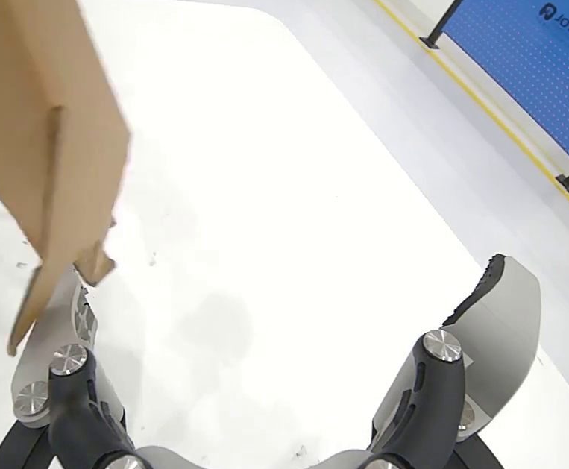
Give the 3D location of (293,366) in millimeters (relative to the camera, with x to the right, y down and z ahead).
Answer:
(1, 106, 280)

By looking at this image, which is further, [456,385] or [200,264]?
[200,264]

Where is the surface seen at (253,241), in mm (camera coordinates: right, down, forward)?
(-35, 11, 330)

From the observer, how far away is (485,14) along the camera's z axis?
255.7 centimetres

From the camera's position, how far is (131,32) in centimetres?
43.4

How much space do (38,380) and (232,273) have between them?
221mm

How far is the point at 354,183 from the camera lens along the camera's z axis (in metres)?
0.433

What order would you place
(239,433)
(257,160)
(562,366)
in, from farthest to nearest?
(562,366), (257,160), (239,433)

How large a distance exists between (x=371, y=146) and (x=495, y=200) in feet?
5.799

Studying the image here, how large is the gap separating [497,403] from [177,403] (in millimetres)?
210

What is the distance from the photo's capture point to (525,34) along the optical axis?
95.05 inches

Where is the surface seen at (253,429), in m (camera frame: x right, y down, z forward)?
(-0.026, 0.137, 0.243)

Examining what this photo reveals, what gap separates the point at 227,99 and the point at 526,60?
2.826m

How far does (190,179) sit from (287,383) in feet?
0.667

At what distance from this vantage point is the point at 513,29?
2.459 m

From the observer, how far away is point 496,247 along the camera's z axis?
1.728m

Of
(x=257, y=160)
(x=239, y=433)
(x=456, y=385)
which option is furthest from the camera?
(x=257, y=160)

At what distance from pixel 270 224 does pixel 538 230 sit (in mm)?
2105

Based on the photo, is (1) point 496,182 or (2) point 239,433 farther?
(1) point 496,182

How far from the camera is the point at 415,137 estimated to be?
198.7 cm

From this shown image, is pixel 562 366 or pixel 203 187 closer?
pixel 203 187

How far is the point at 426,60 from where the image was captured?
262.5 centimetres

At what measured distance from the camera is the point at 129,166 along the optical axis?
1.063ft
